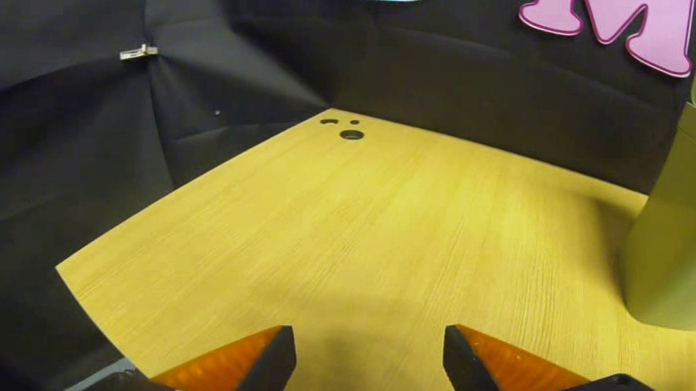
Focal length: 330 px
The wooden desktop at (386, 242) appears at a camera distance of 40.8 cm.
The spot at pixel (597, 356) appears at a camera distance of 23.9 cm.
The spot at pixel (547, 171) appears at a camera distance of 60.9 cm.
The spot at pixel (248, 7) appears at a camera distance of 60.7 cm.
